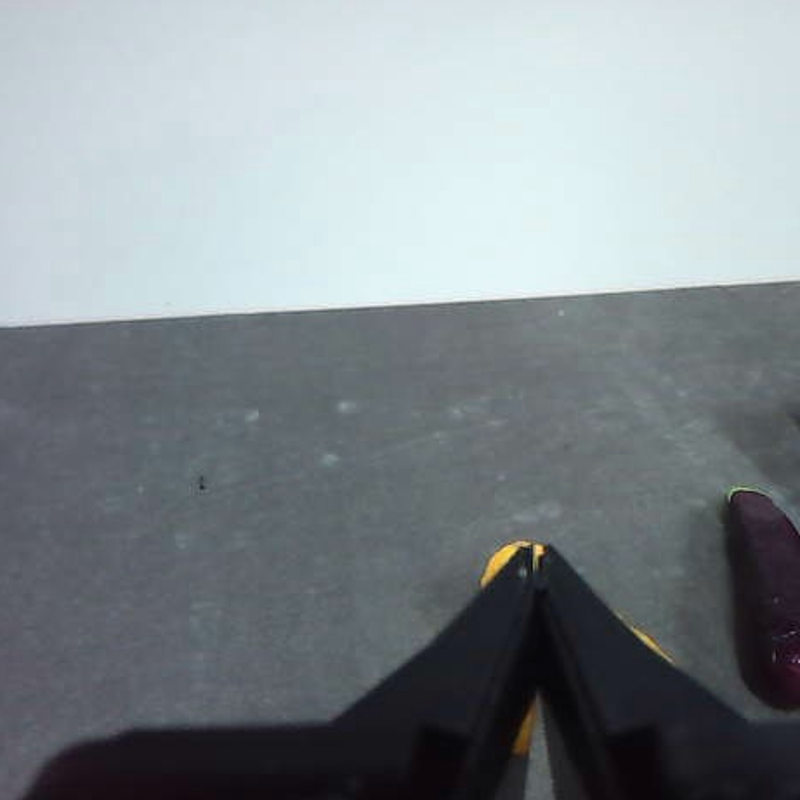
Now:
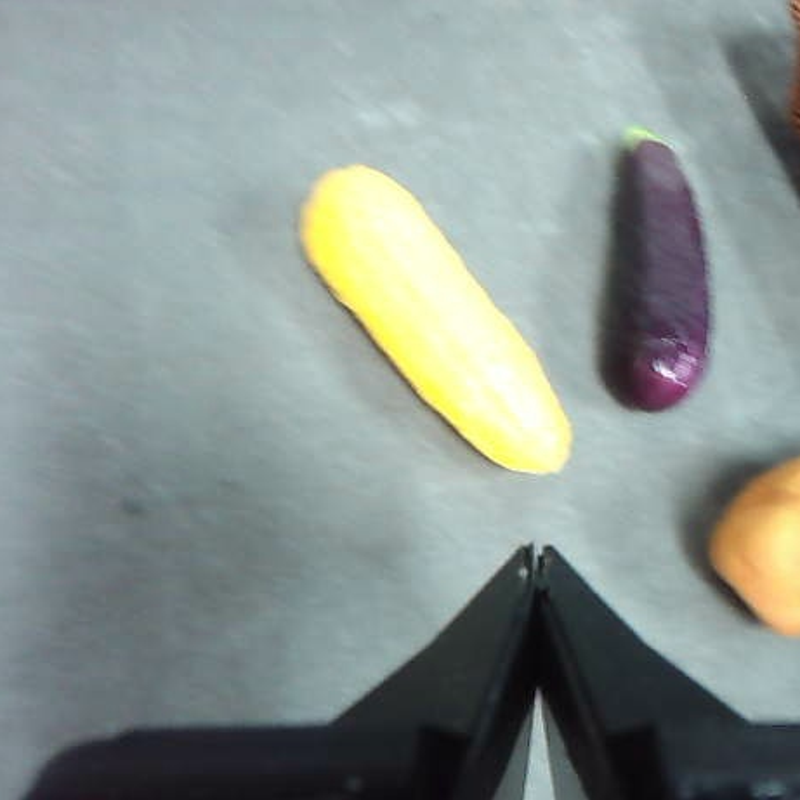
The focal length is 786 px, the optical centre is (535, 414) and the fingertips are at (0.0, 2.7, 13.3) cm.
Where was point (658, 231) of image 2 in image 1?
[765, 550]
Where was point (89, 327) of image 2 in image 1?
[326, 690]
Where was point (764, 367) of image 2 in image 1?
out of view
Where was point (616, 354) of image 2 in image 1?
[755, 659]
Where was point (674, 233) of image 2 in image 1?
[780, 550]
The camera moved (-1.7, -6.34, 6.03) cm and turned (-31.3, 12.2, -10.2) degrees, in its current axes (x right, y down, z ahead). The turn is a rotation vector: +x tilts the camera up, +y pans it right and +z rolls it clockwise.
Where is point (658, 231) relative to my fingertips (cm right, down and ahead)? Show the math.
Same point in image 1: (765, 550)
Lens distortion: small
With the camera's turn undone = (765, 550) rotated by (31.3, -12.2, 10.2) degrees = (607, 134)
Shift in y = 134 - 231 = -97 px
Pixels from centre = 134 - 414 = -280 px
Depth = (focal length * move down - pixels from centre * move ahead) / shift = (786 * (-6.34) - (-280) * 6.03) / (-97) = (-4983.24 - (-1688.4)) / (-97) = -3294.84 / (-97) = 34.0 cm
Right of the camera = (x - centre x) * depth / focal length = (658 - 535) * 34.0 / 786 = 5.3 cm
Down from the camera = (y - centre y) * depth / focal length = (231 - 414) * 34.0 / 786 = -7.9 cm
Offset = (right, down, depth) - fingertips = (5.3, -7.9, 34.0) - (0.0, 2.7, 13.3) = (5.3, -10.6, 20.7) cm
If I closed now, would that point be between the fingertips? no
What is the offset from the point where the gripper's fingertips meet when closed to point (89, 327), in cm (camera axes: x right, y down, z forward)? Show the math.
Same point in image 1: (326, 690)
Lens distortion: small
With the camera's turn undone = (326, 690) rotated by (31.3, -12.2, 10.2) degrees = (128, 192)
Shift in y = 192 - 327 = -135 px
Pixels from centre = 192 - 414 = -222 px
Depth = (focal length * move down - pixels from centre * move ahead) / shift = (786 * (-6.34) - (-222) * 6.03) / (-135) = (-4983.24 - (-1338.66)) / (-135) = -3644.58 / (-135) = 27.0 cm
Right of the camera = (x - centre x) * depth / focal length = (89 - 535) * 27.0 / 786 = -15.3 cm
Down from the camera = (y - centre y) * depth / focal length = (327 - 414) * 27.0 / 786 = -3.0 cm
Offset = (right, down, depth) - fingertips = (-15.3, -3.0, 27.0) - (0.0, 2.7, 13.3) = (-15.3, -5.7, 13.7) cm
If I closed now, would that point be between the fingertips? no
